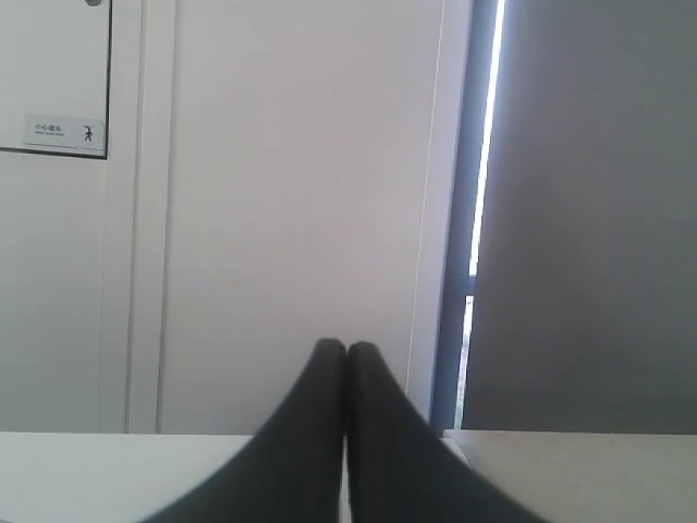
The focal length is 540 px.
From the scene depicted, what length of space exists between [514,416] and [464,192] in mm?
447

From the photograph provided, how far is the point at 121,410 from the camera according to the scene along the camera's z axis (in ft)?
3.40

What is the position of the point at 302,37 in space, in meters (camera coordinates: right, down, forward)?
(-0.083, -0.371, 0.998)

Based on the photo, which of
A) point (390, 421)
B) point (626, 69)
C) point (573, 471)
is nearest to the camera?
point (390, 421)

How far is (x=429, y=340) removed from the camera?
1.04 m

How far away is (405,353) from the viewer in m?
1.04

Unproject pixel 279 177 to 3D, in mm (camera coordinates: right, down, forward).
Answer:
(-129, -116, 1015)

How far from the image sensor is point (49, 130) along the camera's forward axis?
1000 mm

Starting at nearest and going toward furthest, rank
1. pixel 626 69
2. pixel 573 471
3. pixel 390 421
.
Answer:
1. pixel 390 421
2. pixel 573 471
3. pixel 626 69

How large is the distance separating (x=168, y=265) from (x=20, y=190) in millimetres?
300

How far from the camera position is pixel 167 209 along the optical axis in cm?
101.0

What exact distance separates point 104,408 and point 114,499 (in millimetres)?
487

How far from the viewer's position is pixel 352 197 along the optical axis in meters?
1.02

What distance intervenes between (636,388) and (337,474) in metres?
1.14

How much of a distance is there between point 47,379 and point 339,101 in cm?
76.0

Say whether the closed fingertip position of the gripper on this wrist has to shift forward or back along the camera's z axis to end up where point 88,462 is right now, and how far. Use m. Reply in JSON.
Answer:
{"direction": "forward", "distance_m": 0.550}

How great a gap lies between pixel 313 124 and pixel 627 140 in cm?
58.2

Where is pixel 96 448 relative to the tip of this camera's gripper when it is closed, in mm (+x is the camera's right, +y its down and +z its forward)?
(-325, 241, 583)

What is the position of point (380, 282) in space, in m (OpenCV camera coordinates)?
(0.064, 0.086, 1.034)

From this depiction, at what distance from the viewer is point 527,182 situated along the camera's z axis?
1008 millimetres

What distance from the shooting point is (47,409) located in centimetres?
103.0

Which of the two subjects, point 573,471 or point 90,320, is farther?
point 90,320

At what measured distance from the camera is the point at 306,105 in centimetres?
100.8

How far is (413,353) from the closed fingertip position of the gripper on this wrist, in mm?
954

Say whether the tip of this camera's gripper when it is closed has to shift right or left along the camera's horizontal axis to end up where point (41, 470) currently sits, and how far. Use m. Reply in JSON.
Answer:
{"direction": "left", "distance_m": 0.366}

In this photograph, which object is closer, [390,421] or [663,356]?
[390,421]
